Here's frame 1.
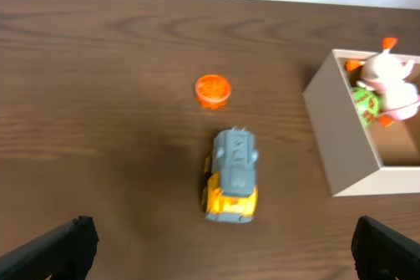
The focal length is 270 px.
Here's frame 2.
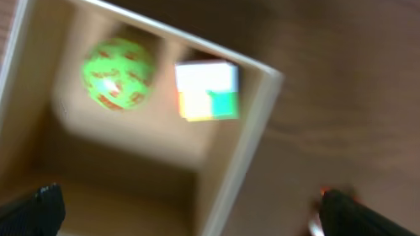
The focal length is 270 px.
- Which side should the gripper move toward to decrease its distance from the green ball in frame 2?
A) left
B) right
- A) left
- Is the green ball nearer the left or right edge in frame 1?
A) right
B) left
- A) right
